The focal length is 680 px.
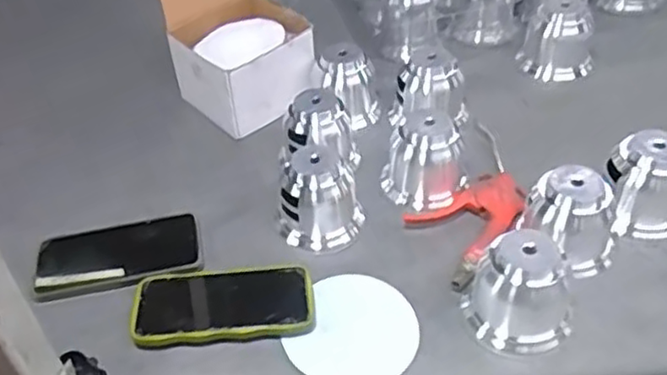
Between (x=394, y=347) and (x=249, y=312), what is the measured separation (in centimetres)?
13.5

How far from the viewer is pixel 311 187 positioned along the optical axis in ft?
2.14

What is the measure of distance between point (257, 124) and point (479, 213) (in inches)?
11.53

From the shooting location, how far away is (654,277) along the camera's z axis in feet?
2.15

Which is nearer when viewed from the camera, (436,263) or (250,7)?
(436,263)

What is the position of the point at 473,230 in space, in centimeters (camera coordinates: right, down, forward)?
(13.9, 4.3, 69.8)

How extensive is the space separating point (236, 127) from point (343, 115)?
159 millimetres

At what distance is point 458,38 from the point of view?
0.96m

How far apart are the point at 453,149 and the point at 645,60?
1.134 feet

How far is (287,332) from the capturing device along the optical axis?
1.967 feet

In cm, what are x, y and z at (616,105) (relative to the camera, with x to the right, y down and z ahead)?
(31.9, -9.4, 80.3)

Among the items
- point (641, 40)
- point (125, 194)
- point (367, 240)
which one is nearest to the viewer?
point (367, 240)

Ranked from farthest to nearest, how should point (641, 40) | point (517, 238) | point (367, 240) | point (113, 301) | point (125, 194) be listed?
1. point (641, 40)
2. point (125, 194)
3. point (367, 240)
4. point (113, 301)
5. point (517, 238)

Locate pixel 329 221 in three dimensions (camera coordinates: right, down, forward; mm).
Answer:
(-5, 34, 672)

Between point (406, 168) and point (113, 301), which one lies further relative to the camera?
point (406, 168)

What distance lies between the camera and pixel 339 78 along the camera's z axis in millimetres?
799

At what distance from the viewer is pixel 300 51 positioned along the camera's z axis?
812mm

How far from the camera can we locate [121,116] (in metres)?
1.05

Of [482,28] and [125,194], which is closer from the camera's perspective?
[125,194]

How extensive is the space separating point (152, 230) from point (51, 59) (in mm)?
578

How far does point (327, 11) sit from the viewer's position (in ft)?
3.59

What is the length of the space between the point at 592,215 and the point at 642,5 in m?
0.55

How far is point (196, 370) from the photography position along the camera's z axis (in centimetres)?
58.6
